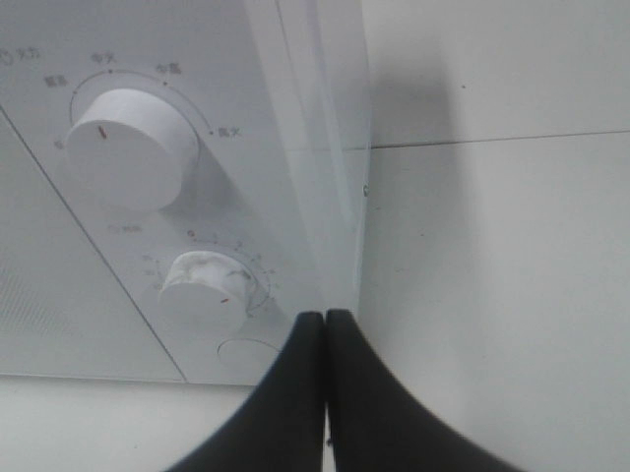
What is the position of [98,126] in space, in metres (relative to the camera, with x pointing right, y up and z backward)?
(-0.061, 0.026, -0.141)

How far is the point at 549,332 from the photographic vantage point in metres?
0.284

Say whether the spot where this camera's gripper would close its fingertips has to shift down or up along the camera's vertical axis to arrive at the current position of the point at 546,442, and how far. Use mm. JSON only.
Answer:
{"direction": "down", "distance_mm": 70}

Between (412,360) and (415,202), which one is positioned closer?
(412,360)

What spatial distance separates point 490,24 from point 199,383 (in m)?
0.531

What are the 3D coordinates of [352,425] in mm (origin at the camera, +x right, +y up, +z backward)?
(5, -30, -73)

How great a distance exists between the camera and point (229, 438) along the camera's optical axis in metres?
0.069

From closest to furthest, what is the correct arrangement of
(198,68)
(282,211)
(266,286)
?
(198,68)
(282,211)
(266,286)

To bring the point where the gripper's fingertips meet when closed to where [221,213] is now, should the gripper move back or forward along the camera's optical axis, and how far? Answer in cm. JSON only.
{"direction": "forward", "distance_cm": 6.4}

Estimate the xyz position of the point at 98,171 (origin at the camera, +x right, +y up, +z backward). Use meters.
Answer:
(-0.066, 0.014, -0.151)

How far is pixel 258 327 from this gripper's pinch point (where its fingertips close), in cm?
11.7

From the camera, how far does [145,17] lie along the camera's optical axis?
0.438ft

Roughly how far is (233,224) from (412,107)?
343 mm

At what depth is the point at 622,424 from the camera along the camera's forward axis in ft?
0.793

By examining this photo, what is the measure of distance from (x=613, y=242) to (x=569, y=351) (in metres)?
0.096

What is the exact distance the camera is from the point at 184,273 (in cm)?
18.8

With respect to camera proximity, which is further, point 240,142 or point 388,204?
point 388,204

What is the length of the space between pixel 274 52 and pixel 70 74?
61 mm

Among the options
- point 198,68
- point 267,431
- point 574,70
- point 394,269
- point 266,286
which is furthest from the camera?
point 574,70

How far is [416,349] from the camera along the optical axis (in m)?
0.287

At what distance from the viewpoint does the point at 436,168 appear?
1.338 ft

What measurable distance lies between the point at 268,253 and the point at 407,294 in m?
0.151

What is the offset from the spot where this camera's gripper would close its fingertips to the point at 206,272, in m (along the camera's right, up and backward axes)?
(-0.047, 0.018, -0.071)

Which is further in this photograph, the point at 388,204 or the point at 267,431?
the point at 388,204

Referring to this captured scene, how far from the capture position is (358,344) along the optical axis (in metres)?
0.098

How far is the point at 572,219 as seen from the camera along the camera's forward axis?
346mm

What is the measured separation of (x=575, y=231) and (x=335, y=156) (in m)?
0.196
